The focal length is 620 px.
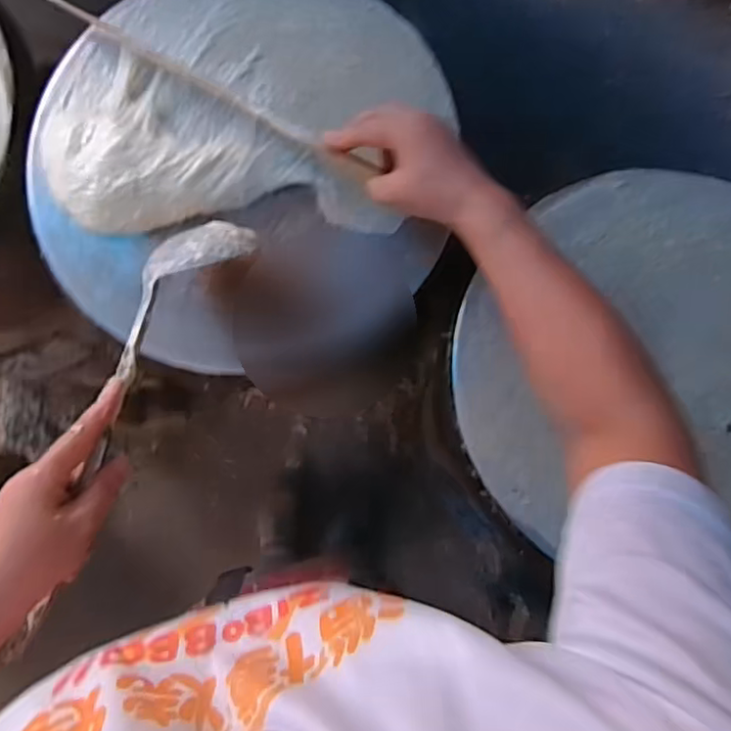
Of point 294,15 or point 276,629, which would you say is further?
point 294,15

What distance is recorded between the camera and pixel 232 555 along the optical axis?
1.388 metres

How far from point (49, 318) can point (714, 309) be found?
73.8 cm

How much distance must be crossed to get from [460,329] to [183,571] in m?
1.103

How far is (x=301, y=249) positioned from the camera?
535 millimetres

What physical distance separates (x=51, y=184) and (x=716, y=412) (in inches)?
23.82

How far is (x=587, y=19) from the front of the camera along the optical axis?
0.612 m

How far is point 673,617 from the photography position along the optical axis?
0.786 feet

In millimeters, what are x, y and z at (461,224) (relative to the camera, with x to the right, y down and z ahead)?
(69, -101, 434)

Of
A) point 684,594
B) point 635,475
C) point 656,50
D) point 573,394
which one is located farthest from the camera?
point 656,50

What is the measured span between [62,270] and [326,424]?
2.831 feet

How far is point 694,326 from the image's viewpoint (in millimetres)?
525

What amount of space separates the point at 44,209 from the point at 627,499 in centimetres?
52.3

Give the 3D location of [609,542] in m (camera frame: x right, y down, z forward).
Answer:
(0.113, 0.081, 0.281)

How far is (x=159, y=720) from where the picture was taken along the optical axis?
290mm

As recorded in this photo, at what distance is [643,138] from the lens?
0.682 metres

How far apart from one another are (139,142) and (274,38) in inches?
6.10

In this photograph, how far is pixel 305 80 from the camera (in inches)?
21.72

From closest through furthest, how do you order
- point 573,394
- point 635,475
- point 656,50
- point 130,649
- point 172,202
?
point 635,475, point 130,649, point 573,394, point 172,202, point 656,50

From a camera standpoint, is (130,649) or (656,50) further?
(656,50)

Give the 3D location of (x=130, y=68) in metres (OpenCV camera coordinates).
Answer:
(-0.208, -0.266, 0.554)

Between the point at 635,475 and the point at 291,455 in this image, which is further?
the point at 291,455

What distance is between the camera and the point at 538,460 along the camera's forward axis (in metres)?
0.502
